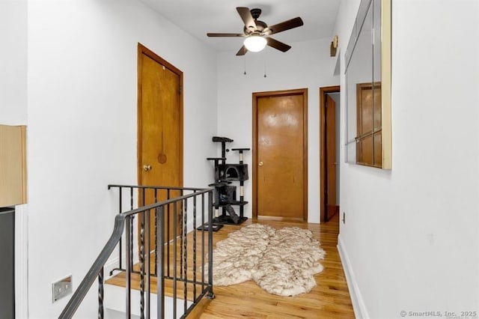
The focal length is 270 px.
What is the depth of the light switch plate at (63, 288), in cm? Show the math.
Opposite edges: (71, 275), (52, 302)
Actual size ≈ 23.4 cm
Size in pixels = sqrt((71 - 52)^2 + (302 - 275)^2) = 33 px
Distance from the camera = focal length * actual size / size in pixels = 270 * 23.4 / 33 = 191.5 cm
